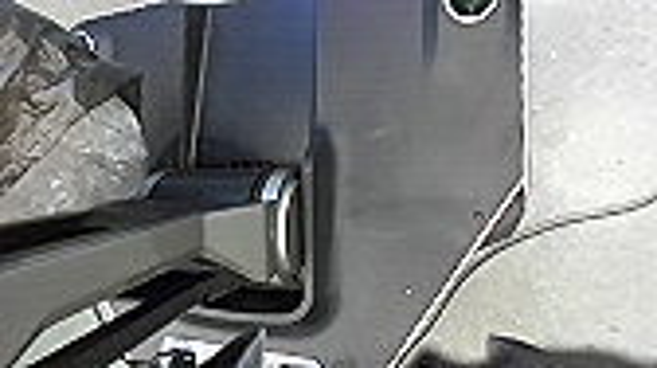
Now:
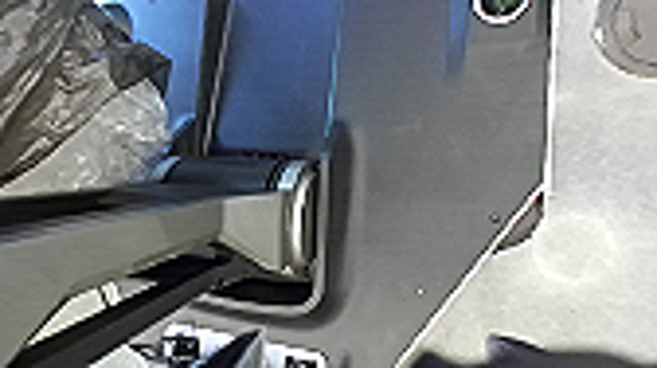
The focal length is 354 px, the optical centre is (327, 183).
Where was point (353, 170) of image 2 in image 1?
[337, 175]
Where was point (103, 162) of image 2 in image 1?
[81, 183]
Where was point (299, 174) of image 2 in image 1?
[283, 181]
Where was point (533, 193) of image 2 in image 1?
[514, 189]
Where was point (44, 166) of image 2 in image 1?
[16, 192]
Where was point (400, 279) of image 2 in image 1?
[389, 281]
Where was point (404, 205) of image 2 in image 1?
[389, 207]
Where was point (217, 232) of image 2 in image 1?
[198, 248]
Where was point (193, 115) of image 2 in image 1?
[177, 128]
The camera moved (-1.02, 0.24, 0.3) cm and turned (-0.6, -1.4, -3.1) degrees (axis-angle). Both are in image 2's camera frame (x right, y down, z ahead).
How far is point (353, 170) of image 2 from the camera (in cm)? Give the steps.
In image 1: (337, 175)
Lens distortion: small
With the camera's turn undone = (337, 175) rotated by (0.6, 1.4, 3.1) degrees = (346, 172)
Shift in x = 346 - 353 = -7 px, too small to triangulate
Estimated depth ≈ 47.0 cm
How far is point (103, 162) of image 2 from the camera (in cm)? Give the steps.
In image 1: (81, 183)
Lens distortion: small
With the camera's turn undone = (81, 183) rotated by (0.6, 1.4, 3.1) degrees = (94, 166)
Shift in x = 94 - 103 = -9 px, too small to triangulate
Estimated depth ≈ 31.3 cm
